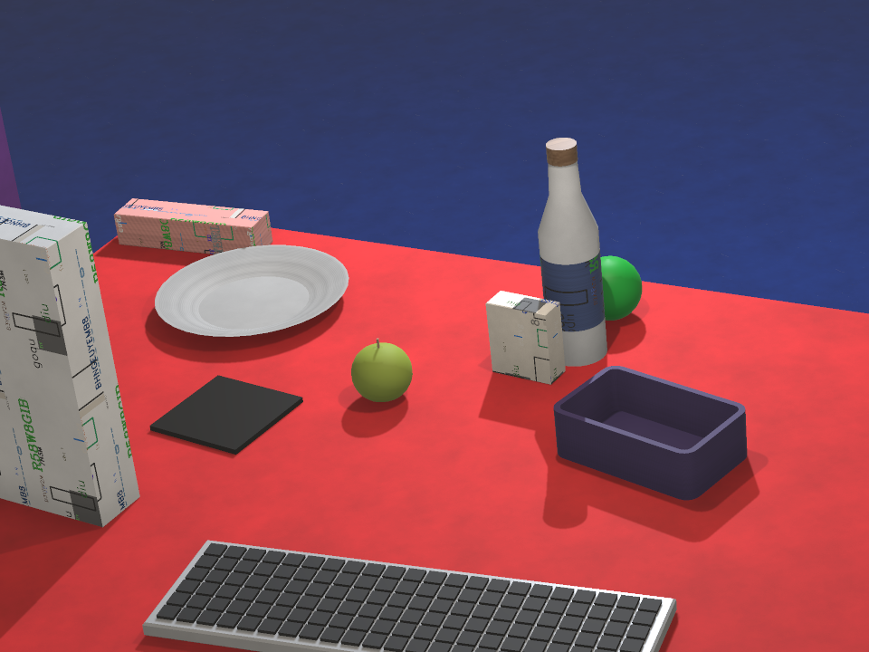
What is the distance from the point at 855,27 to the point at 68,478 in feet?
9.739

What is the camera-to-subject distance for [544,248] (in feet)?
7.144

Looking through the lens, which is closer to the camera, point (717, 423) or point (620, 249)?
point (717, 423)

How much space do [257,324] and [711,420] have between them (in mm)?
549

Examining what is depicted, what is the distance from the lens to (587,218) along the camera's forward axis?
7.106ft

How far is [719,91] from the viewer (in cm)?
441.7

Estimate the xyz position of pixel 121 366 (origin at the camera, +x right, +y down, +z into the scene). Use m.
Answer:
(-0.328, 0.042, 2.323)

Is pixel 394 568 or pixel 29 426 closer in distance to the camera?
pixel 394 568

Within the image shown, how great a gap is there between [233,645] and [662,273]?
200.5 centimetres

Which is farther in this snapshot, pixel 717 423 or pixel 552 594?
pixel 717 423

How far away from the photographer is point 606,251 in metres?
3.846

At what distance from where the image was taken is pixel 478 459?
2.089 metres

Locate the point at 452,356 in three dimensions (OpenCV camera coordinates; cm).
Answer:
(1.8, 3.1, 227.0)

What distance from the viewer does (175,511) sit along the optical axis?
2.063 m

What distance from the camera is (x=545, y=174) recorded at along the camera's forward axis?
4.152 metres

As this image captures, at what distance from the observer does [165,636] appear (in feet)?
6.180

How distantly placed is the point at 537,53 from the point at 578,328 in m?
2.553

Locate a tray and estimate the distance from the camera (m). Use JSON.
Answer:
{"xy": [651, 432], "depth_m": 2.095}

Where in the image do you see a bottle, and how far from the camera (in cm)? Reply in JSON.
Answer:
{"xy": [572, 258], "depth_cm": 216.8}
